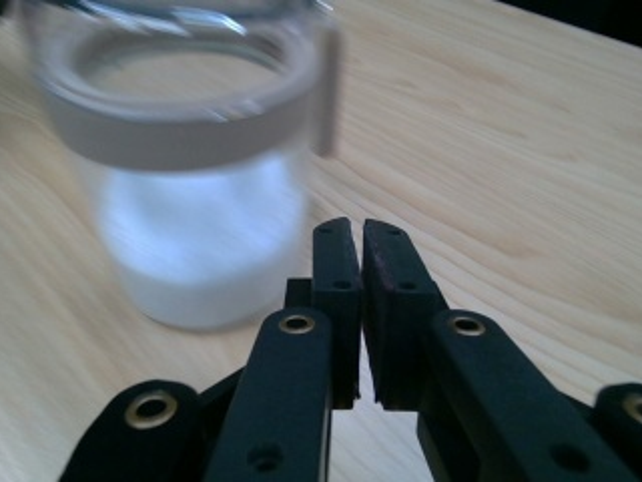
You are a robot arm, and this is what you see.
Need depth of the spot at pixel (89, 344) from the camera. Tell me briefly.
The spot at pixel (89, 344) has a depth from the camera of 15.7 cm.
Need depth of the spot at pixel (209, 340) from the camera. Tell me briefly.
The spot at pixel (209, 340) has a depth from the camera of 16.2 cm.
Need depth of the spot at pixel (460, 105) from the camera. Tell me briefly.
The spot at pixel (460, 105) has a depth from the camera of 29.9 cm.
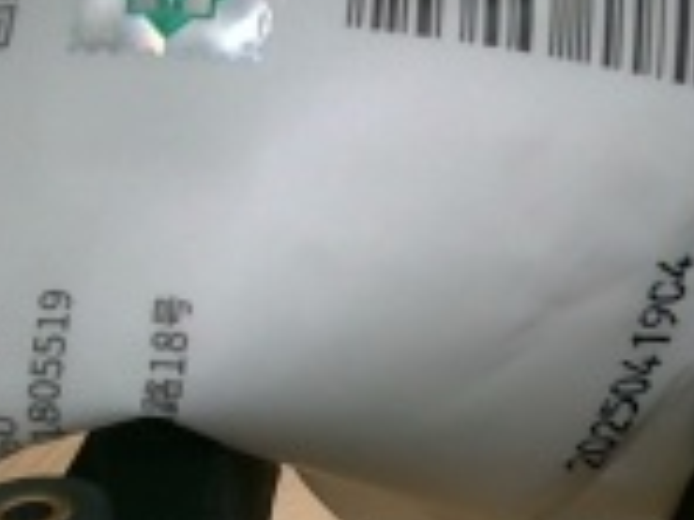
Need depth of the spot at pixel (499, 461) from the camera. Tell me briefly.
The spot at pixel (499, 461) has a depth from the camera of 7.6 cm.
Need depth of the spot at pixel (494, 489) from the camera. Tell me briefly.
The spot at pixel (494, 489) has a depth from the camera of 7.9 cm.
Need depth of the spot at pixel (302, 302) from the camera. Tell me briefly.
The spot at pixel (302, 302) has a depth from the camera of 6.8 cm.
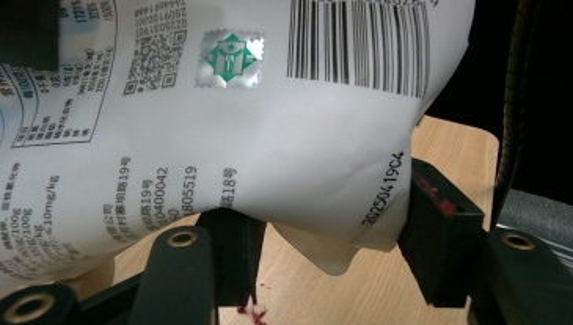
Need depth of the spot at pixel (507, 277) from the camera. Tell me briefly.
The spot at pixel (507, 277) has a depth from the camera of 5.5 cm.
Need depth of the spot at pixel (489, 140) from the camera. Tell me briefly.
The spot at pixel (489, 140) has a depth from the camera of 35.9 cm.
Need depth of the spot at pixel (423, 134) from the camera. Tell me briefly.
The spot at pixel (423, 134) has a depth from the camera of 36.7 cm.
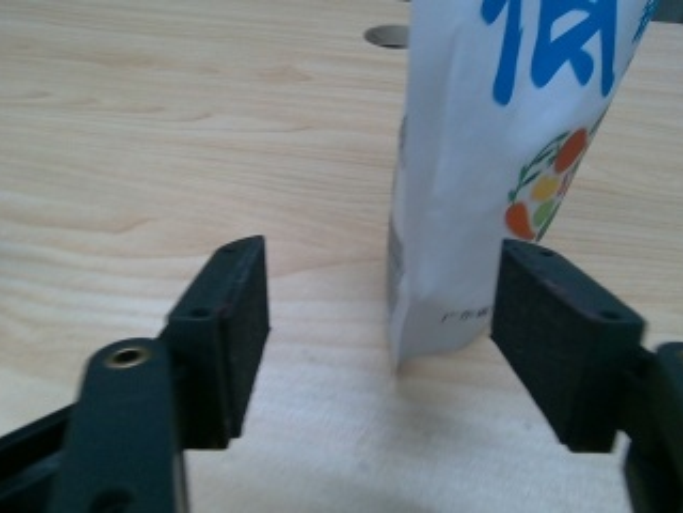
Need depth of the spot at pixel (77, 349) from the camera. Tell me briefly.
The spot at pixel (77, 349) has a depth from the camera of 16.9 cm.
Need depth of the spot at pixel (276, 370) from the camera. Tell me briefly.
The spot at pixel (276, 370) has a depth from the camera of 16.3 cm.
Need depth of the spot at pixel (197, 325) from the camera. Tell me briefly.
The spot at pixel (197, 325) has a depth from the camera of 7.1 cm.
